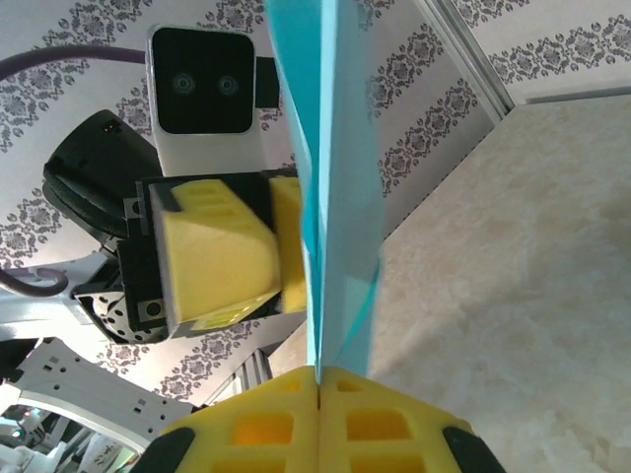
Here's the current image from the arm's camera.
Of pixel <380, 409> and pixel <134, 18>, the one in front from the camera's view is pixel <380, 409>.
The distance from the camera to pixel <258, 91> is 0.174 m.
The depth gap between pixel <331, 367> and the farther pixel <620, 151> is 0.407 m.
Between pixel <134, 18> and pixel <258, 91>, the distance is 0.597 m.
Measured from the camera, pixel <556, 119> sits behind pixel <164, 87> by 0.481 m.
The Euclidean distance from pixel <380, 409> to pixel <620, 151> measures 0.589 m.
